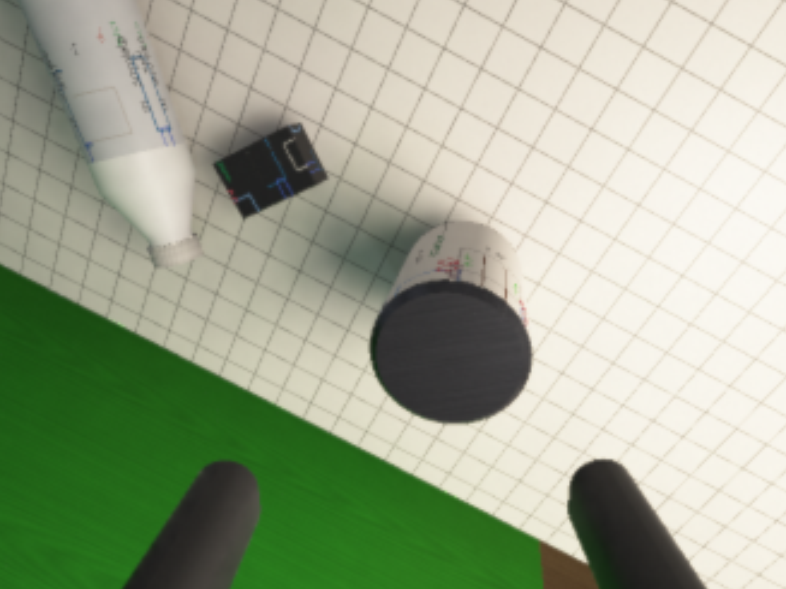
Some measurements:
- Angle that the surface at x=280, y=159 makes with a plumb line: 90°
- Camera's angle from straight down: 25°
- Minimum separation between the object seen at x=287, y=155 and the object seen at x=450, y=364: 6.7 cm
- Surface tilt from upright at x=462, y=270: 1°
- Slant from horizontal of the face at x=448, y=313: 0°
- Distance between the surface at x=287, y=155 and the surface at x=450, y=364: 15.6 cm
